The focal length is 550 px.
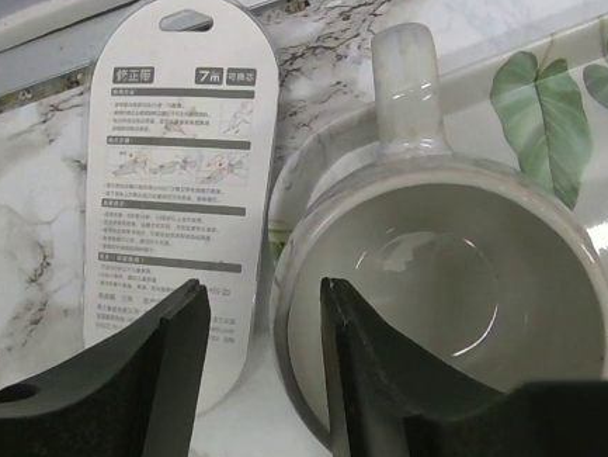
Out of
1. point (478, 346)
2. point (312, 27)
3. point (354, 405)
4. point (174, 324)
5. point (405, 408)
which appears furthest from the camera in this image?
point (312, 27)

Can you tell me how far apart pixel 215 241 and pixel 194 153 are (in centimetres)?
3.5

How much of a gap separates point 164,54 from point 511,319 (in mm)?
163

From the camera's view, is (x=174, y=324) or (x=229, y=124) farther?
(x=229, y=124)

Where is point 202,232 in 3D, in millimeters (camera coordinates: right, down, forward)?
(-39, 2, 214)

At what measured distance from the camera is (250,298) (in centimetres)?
21.1

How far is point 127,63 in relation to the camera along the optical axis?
221mm

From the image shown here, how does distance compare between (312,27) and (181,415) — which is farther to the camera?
(312,27)

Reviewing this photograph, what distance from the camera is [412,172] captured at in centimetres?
13.2

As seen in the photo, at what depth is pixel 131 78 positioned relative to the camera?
0.724 feet

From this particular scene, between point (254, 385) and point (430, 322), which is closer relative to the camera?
point (430, 322)

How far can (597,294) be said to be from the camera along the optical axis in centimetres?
12.5

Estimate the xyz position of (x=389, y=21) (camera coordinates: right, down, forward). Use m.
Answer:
(0.035, -0.084, 0.222)

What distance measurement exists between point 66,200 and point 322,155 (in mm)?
117

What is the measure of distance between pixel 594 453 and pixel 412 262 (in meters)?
0.167

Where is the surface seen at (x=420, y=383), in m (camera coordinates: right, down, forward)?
(0.016, 0.022, 0.078)

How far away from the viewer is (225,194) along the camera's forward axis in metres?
0.213

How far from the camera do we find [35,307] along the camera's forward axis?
9.60 inches

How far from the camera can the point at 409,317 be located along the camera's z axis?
20.2 centimetres

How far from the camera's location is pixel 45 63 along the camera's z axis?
0.812ft

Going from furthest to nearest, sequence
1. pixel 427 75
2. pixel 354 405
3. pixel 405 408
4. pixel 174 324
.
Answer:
pixel 427 75 → pixel 174 324 → pixel 354 405 → pixel 405 408

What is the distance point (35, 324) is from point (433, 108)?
7.81 inches

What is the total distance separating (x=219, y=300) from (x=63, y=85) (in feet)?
0.409
